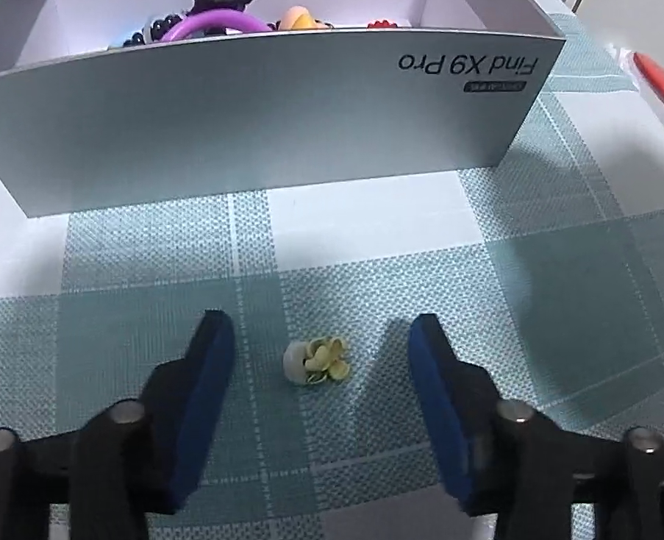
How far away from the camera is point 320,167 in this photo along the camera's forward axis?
14.5 cm

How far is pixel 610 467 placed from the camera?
0.07 metres

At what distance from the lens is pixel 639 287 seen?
14.9 centimetres

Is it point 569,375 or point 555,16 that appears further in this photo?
point 555,16

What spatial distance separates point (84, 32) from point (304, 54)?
0.434 ft

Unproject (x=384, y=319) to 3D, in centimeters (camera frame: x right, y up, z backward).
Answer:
(1.6, -1.5, -13.5)

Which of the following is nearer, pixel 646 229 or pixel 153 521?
pixel 153 521

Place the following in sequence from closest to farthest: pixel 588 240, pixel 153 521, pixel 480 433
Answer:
pixel 480 433 → pixel 153 521 → pixel 588 240

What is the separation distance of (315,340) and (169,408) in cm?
5.1

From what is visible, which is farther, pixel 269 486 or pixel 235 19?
pixel 235 19

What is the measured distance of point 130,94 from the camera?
10.1 centimetres

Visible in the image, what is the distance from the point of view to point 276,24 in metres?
0.18

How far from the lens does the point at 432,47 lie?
0.352ft

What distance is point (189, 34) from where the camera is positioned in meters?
0.14

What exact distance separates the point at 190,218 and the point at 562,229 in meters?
0.14

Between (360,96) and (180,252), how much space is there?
0.07 metres

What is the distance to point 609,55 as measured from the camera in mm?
217

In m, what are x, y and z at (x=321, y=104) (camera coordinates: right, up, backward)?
(-0.003, 0.045, -0.119)

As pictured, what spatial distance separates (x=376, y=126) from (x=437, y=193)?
0.04 meters

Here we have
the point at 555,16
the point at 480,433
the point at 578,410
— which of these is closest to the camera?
the point at 480,433

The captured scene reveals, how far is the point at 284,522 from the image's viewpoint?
10.6 cm

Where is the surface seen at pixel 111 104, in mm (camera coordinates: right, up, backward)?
(-57, 42, -102)
